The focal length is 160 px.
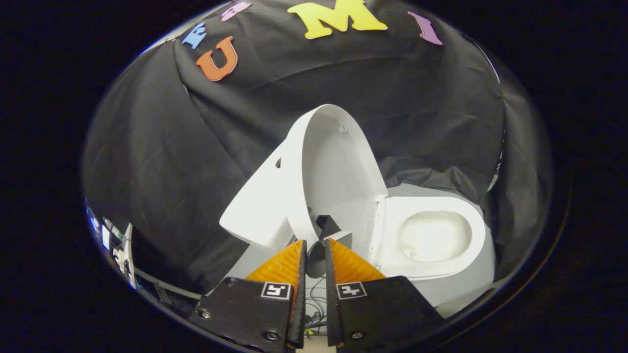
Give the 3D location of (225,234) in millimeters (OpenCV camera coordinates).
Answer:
(-622, 433, 864)

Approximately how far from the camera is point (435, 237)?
38.8cm

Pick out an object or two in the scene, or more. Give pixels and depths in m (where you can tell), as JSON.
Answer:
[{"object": "tank", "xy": [260, 206]}, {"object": "seat", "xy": [392, 215], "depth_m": 0.450}, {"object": "open bowl", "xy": [434, 235], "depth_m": 0.395}, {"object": "white toilet lid", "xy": [338, 166]}]

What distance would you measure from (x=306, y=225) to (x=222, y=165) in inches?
35.98

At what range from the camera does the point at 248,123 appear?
0.779 metres

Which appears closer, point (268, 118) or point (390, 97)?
point (390, 97)

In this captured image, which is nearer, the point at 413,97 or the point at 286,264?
the point at 286,264

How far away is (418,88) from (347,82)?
365mm

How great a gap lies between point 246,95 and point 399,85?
77.9cm

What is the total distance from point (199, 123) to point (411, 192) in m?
1.434

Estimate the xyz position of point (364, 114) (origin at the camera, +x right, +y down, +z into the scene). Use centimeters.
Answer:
(23.9, -38.0, 73.2)

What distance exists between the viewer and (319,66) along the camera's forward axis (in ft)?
1.776

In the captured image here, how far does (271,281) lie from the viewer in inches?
2.94

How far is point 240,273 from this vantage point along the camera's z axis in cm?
73.0

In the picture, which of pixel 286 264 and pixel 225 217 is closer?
pixel 286 264

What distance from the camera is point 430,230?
0.413 meters

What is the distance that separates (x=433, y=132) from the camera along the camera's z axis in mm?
697

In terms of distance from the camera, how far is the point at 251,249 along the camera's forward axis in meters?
0.877
